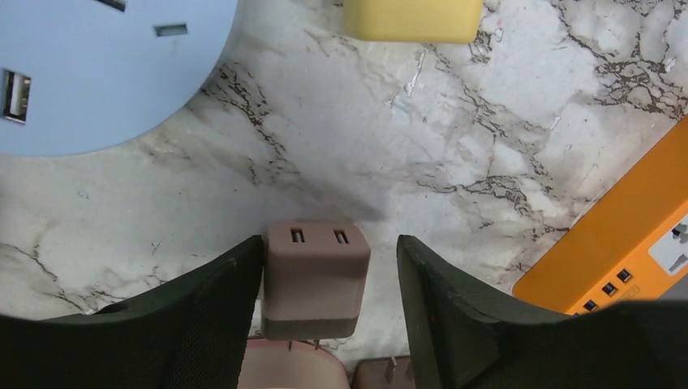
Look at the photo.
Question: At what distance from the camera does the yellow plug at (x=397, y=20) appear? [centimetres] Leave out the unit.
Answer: 10.2

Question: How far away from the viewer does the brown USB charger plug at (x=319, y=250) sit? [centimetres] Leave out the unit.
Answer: 12.6

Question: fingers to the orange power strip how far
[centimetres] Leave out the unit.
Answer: 13.9

